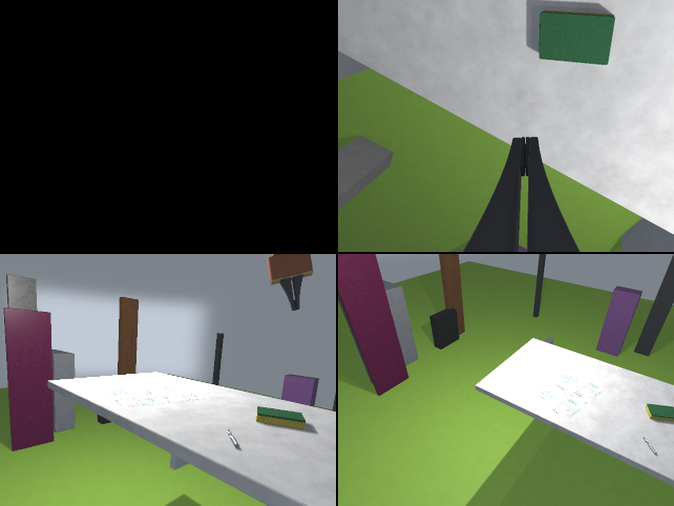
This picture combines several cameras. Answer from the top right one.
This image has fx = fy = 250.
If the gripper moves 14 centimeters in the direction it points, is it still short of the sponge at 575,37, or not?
Yep
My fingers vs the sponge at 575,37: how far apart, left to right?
7.0 centimeters right
